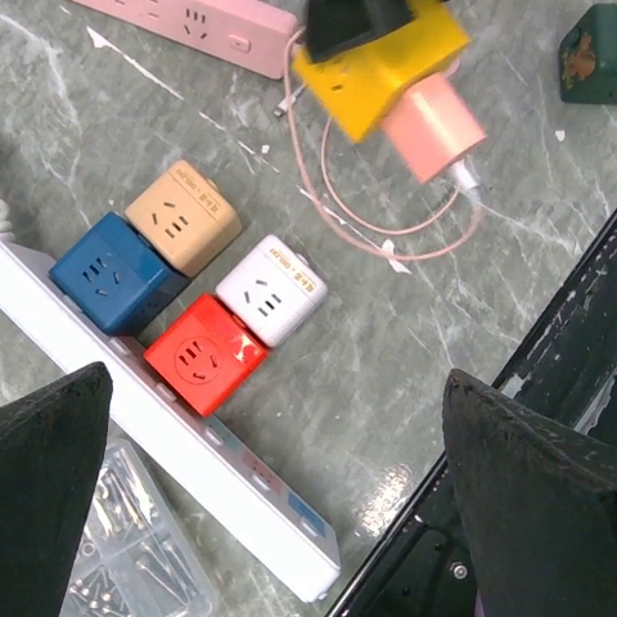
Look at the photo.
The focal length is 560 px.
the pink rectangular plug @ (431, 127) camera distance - 11 inches
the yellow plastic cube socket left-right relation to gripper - right
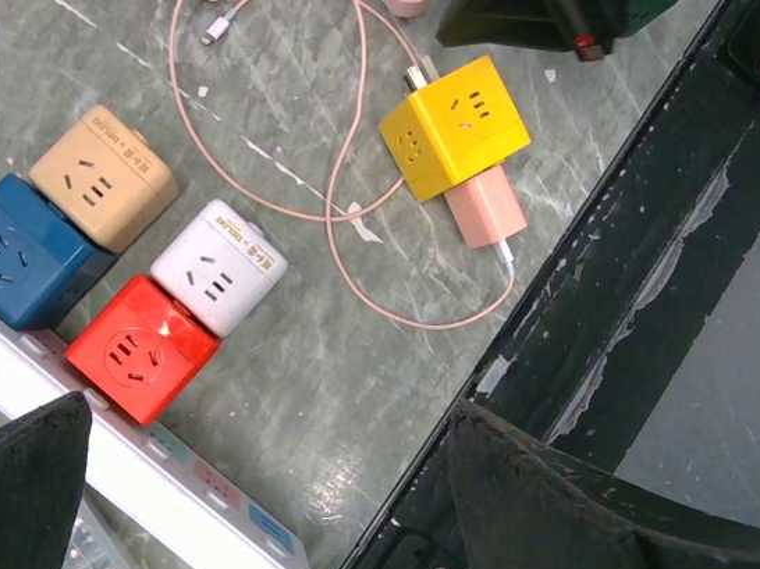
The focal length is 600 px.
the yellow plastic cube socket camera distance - 14 inches
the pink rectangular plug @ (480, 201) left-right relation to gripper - right
